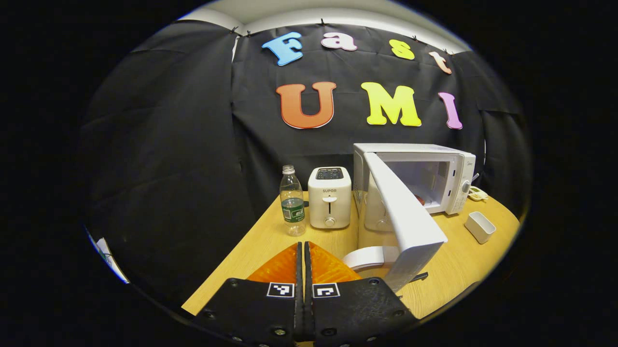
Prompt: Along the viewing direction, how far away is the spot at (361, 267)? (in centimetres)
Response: 11.7 centimetres

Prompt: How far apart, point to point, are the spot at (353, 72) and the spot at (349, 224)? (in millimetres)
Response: 847 millimetres

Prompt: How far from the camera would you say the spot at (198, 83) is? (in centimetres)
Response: 46.4 centimetres

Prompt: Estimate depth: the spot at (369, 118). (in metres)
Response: 0.699 metres

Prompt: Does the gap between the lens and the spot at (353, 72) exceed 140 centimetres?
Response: no

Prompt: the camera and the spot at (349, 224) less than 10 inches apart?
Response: no

